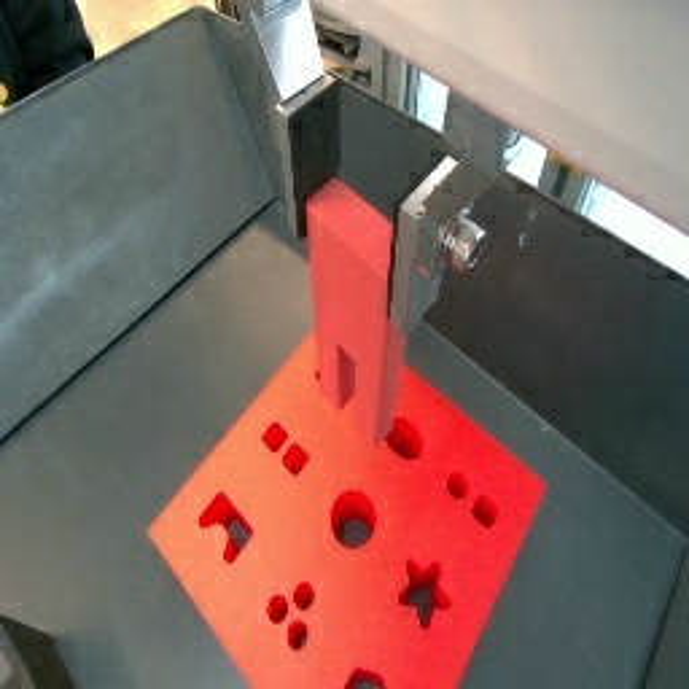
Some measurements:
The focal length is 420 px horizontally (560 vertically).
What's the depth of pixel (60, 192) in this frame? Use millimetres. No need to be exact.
464 millimeters
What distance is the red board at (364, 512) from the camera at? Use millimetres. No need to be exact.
355 millimeters
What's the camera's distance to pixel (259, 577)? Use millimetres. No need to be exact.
313 millimeters
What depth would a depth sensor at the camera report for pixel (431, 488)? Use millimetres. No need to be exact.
339 millimeters
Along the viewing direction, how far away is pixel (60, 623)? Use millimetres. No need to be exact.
349 millimeters
